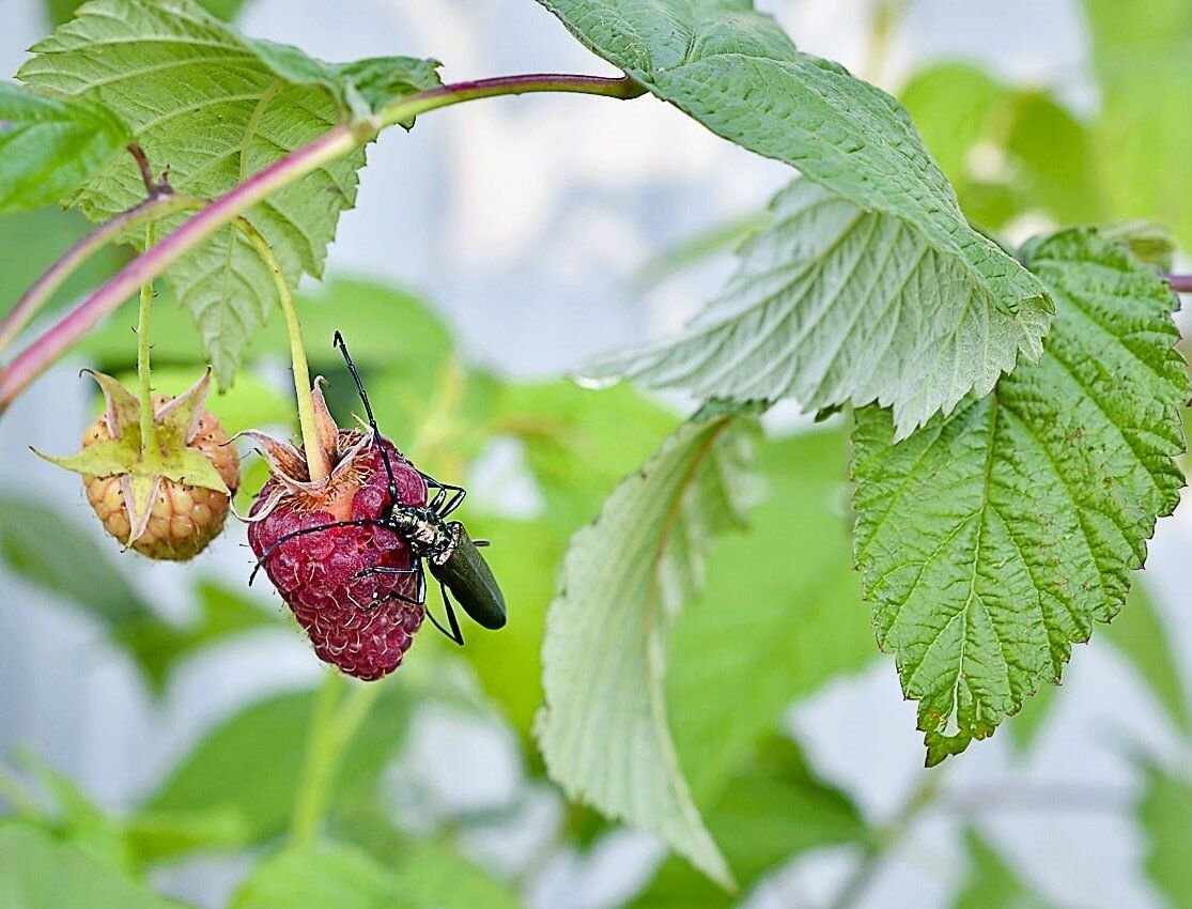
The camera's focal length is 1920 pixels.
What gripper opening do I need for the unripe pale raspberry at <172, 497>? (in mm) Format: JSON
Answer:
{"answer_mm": 13}
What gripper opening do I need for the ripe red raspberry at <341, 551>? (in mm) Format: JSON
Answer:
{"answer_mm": 15}
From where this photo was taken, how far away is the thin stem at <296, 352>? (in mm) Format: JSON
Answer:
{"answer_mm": 165}
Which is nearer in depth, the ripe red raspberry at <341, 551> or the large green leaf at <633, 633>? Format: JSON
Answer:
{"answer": "ripe red raspberry"}
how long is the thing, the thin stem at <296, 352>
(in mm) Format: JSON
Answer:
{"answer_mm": 23}
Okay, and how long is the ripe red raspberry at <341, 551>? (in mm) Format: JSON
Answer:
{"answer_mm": 25}
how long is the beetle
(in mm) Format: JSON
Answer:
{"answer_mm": 32}
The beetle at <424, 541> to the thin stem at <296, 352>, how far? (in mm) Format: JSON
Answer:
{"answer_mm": 21}
